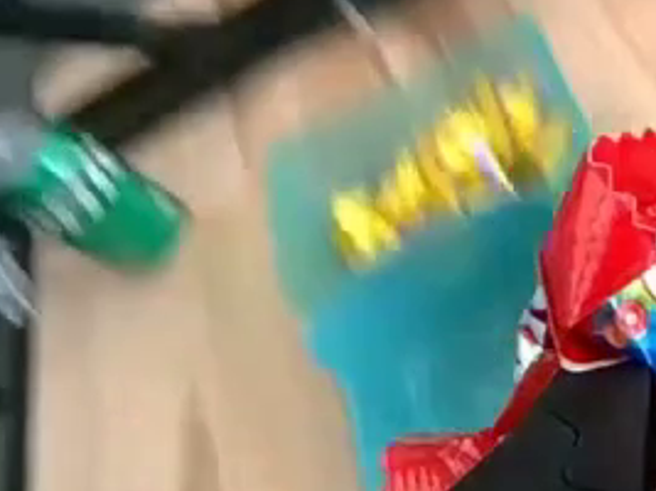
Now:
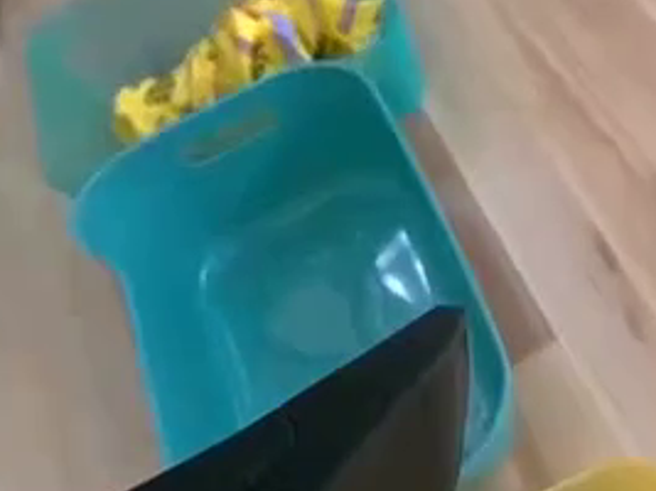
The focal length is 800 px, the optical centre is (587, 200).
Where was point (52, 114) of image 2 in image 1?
[287, 231]
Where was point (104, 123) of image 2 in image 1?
[327, 236]
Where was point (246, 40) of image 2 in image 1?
[452, 170]
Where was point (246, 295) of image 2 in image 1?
[450, 400]
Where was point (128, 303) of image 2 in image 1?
[352, 413]
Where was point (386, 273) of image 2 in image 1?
hidden
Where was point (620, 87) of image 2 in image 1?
out of view
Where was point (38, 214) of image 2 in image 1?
[271, 313]
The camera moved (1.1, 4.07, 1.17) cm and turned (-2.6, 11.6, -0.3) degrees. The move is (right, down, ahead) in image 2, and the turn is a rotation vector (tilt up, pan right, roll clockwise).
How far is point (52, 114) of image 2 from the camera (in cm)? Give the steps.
Same point in image 1: (287, 231)
Lens distortion: too large to triangulate
Depth ≈ 40.1 cm
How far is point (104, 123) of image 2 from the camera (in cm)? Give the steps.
Same point in image 1: (327, 236)
Lens distortion: small
Without the rotation = (327, 236) rotated by (2.6, -11.6, 0.3) degrees = (133, 199)
Shift in y = 199 − 123 = 76 px
Pixels from centre = 199 − 200 = -1 px
Depth = (focal length × move down − pixels from centre × move ahead) ÷ shift = (800 × 4.07 − (-1) × 1.17) ÷ 76 = (3256 − (-1.17)) ÷ 76 = 3257.17 ÷ 76 = 42.9 cm
